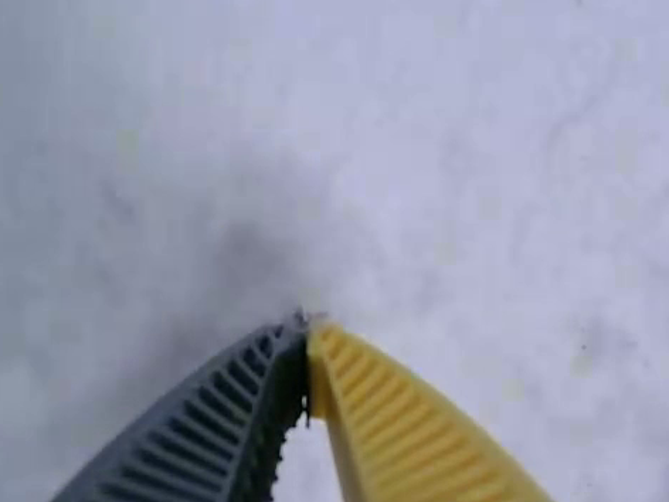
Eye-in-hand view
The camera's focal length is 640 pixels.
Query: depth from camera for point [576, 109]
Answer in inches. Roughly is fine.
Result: 5 inches
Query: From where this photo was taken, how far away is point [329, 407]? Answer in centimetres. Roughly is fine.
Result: 11 centimetres
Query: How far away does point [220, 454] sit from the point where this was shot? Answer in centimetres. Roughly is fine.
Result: 9 centimetres
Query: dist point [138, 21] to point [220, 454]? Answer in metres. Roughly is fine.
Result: 0.10 metres
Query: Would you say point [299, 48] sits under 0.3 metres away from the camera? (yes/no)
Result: Yes
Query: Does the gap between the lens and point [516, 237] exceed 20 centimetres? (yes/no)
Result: No
